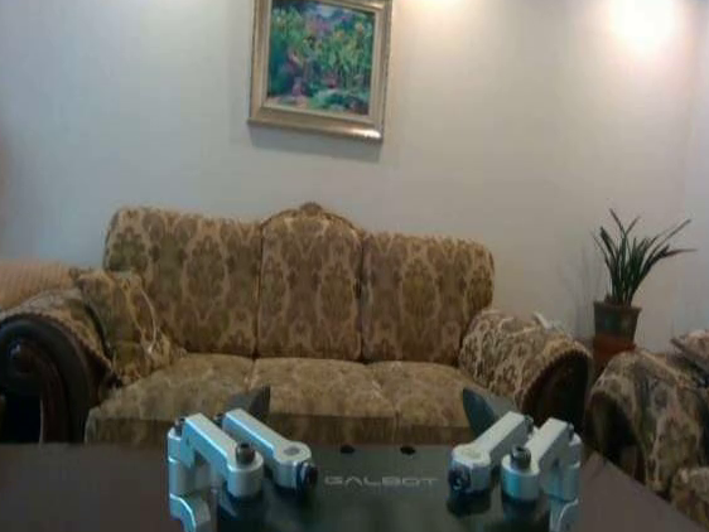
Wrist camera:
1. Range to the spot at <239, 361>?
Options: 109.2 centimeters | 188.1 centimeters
188.1 centimeters
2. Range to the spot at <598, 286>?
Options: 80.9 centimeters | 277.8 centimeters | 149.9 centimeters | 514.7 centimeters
277.8 centimeters
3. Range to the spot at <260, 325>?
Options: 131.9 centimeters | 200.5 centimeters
200.5 centimeters
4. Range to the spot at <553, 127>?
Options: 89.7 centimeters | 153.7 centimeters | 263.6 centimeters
263.6 centimeters
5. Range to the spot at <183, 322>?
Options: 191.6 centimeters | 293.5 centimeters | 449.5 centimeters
191.6 centimeters
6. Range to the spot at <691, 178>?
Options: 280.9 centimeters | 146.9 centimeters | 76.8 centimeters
280.9 centimeters
